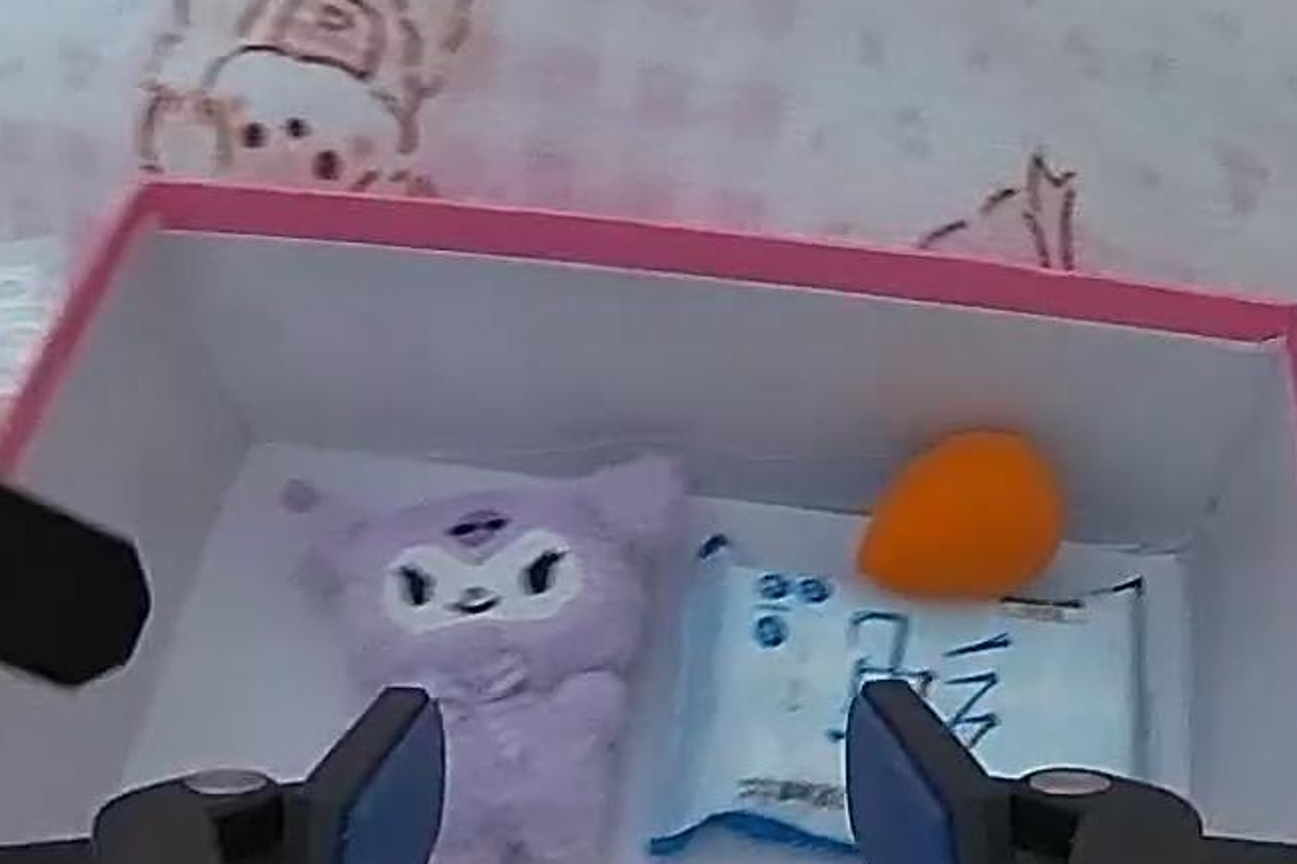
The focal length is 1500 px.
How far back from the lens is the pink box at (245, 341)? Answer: 39.9 cm
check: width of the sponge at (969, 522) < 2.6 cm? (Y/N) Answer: N
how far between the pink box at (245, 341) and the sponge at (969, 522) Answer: 19.8 cm
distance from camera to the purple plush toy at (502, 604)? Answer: 35.3 cm
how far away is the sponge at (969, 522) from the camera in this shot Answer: 35.2 cm
